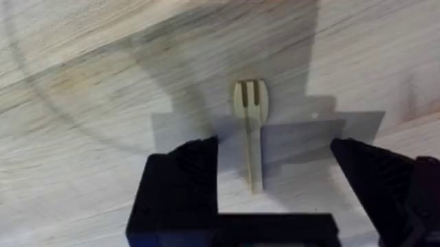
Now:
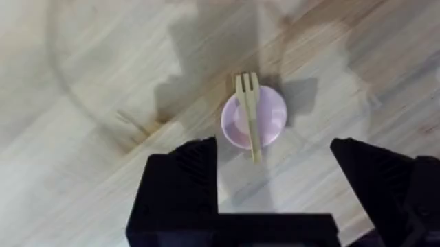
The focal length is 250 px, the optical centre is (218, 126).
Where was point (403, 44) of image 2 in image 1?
out of view
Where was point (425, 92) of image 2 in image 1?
out of view
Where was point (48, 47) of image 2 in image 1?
out of view
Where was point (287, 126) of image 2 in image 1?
out of view
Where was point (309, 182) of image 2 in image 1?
out of view
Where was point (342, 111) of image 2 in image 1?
out of view
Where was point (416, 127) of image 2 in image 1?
out of view
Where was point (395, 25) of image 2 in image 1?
out of view
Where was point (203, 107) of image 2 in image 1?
out of view
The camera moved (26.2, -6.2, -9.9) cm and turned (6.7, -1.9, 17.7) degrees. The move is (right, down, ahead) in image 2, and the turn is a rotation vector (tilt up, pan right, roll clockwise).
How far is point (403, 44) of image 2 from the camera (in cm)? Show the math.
Same point in image 1: out of view, so can't triangulate
Estimated depth ≈ 29.5 cm
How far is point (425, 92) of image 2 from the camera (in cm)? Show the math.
Same point in image 1: out of view, so can't triangulate
Estimated depth ≈ 32.8 cm
